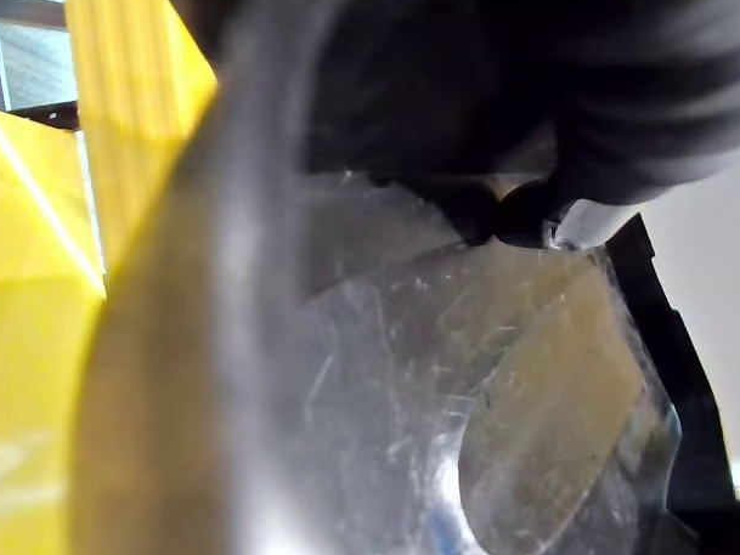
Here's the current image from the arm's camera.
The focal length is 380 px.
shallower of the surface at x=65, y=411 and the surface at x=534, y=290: The surface at x=65, y=411
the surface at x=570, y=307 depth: 14 cm
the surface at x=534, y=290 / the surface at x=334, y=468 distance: 9 cm
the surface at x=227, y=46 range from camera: 6 cm
